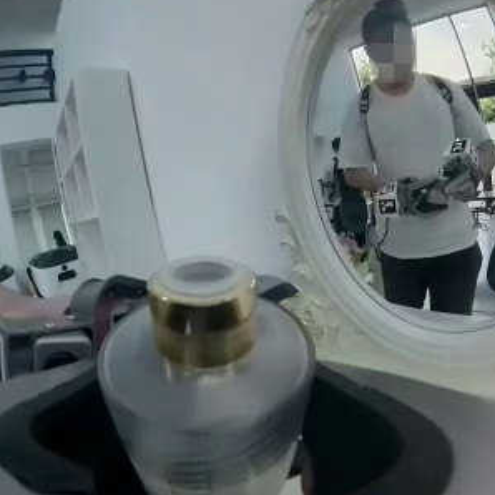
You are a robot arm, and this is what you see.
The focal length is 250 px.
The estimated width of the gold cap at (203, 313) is 2.6 cm.
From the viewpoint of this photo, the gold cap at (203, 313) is 5.7 cm away.
